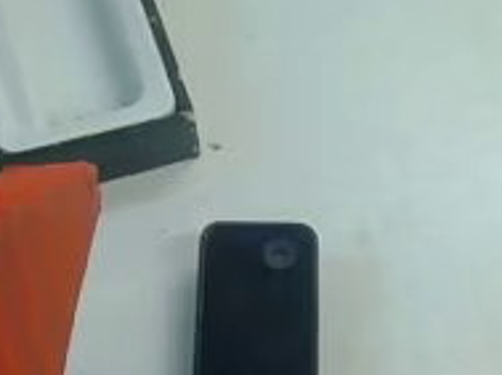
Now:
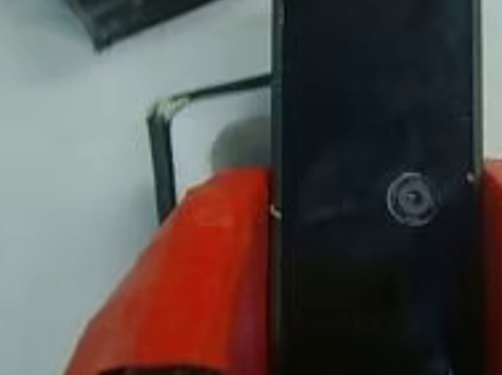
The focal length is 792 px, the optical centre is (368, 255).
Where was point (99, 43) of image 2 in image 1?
out of view
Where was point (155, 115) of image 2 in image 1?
out of view
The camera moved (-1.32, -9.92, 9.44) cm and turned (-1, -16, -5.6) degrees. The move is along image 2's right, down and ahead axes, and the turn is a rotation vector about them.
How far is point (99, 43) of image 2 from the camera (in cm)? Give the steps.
Same point in image 1: out of view, so can't triangulate
Estimated depth ≈ 16.8 cm
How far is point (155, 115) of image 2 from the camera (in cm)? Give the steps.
Same point in image 1: out of view, so can't triangulate
Estimated depth ≈ 13.8 cm
